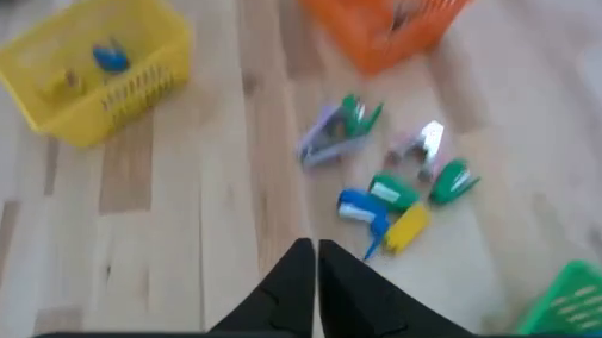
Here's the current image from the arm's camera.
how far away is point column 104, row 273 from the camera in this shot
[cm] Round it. 30
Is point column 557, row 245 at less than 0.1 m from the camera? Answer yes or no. no
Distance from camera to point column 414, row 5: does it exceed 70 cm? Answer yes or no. no
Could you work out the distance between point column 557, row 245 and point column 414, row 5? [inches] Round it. 9
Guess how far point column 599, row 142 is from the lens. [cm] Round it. 34
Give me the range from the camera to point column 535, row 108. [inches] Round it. 14
